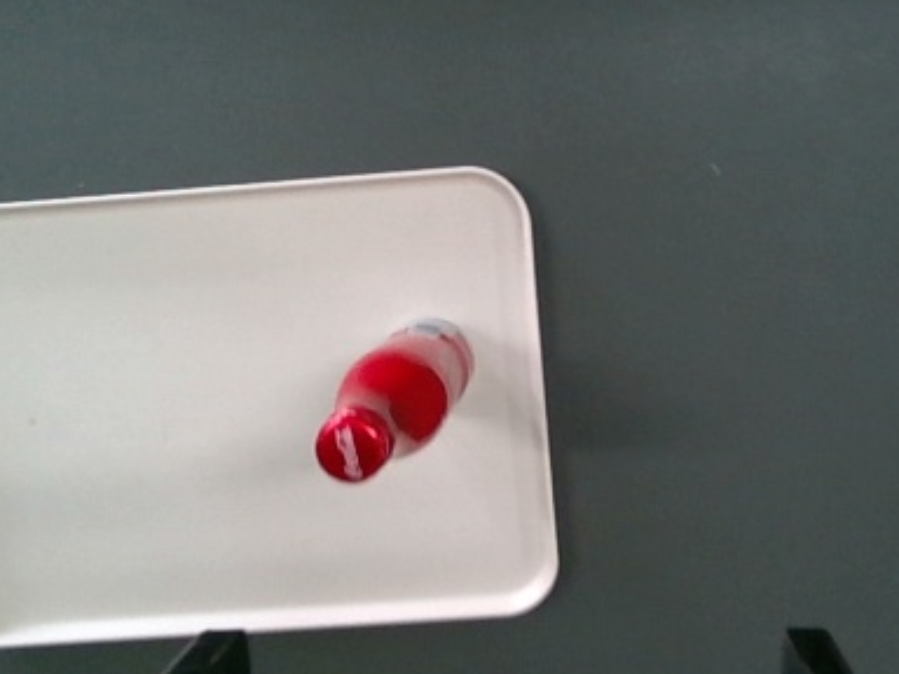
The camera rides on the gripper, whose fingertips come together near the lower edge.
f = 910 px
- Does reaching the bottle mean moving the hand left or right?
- Left
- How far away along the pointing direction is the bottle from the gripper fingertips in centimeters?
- Approximately 23.4 centimeters
